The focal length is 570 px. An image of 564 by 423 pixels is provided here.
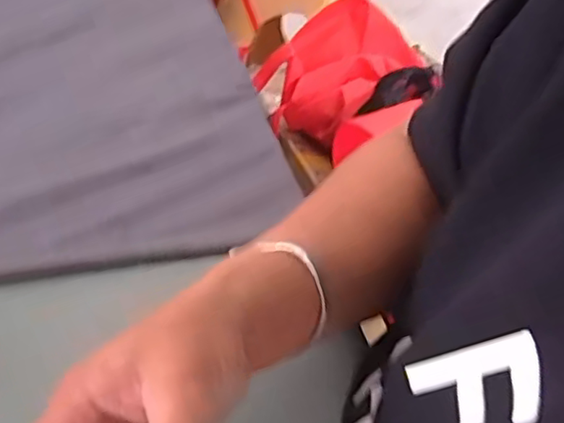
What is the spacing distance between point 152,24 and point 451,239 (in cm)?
42.4

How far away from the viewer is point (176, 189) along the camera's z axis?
0.460m

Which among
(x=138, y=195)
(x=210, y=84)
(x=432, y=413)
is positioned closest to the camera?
(x=432, y=413)

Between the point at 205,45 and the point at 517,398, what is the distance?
46.9cm

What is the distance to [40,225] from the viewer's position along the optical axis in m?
0.400

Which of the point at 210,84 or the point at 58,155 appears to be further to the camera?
the point at 210,84

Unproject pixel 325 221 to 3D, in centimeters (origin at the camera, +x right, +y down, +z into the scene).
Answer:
(2.3, 0.7, 34.9)

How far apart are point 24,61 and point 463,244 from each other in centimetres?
42.3

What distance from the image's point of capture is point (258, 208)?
1.494 ft

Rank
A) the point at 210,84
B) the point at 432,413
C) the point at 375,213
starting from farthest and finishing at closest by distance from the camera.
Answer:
1. the point at 210,84
2. the point at 375,213
3. the point at 432,413

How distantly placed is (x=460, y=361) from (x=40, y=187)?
32.8cm

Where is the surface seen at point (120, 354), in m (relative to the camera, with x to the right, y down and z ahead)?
(-0.070, 0.062, 0.236)

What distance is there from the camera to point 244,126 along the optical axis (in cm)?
52.4

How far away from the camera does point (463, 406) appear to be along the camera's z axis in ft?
0.795

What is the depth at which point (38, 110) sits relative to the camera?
0.491 meters

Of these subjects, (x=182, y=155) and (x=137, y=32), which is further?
(x=137, y=32)

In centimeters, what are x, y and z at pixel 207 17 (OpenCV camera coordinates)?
(-8.0, -19.4, 62.1)

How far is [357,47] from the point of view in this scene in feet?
3.300

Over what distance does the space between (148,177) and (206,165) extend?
0.050 metres

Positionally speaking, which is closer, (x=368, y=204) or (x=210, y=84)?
(x=368, y=204)

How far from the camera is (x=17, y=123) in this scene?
0.474m

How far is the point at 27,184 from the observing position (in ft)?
1.413

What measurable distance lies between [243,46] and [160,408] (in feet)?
4.087
